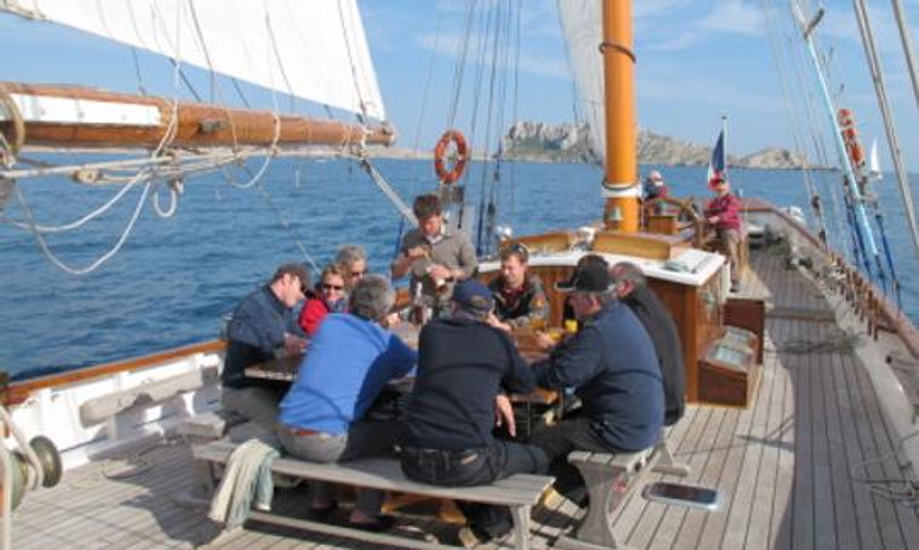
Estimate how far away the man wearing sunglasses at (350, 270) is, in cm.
567.6
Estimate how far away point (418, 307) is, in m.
5.664
